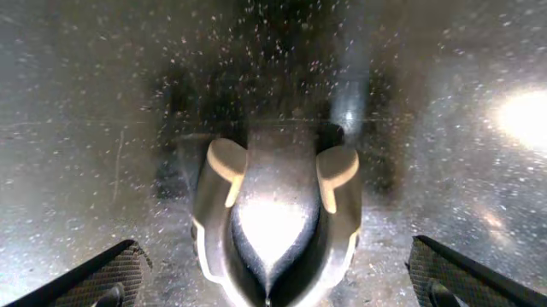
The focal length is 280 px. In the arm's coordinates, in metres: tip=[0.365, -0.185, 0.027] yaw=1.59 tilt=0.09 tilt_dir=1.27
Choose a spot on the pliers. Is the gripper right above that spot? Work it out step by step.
Pliers: at (316, 272)
Where the gripper would land: (267, 223)
Offset right in the picture ≈ 0.018 m
Offset up in the picture ≈ -0.011 m
Picture right, in the arm's axes = (cos(yaw), sin(yaw)) = (cos(1.59), sin(1.59)) = (-0.019, 1.000)
Picture up, in the arm's axes = (-sin(yaw), cos(yaw)) = (-1.000, -0.019)
Move = offset right * picture right + offset up * picture up = 0.018 * (-0.019, 1.000) + (-0.011) * (-1.000, -0.019) = (0.011, 0.018) m
Target = tip + move = (0.365, -0.185) + (0.011, 0.018) = (0.376, -0.167) m
Distance to move = sqrt(0.011^2 + 0.018^2) = 0.021 m
Lined up (within 0.02 m)? 0.021 >= 0.02, so no
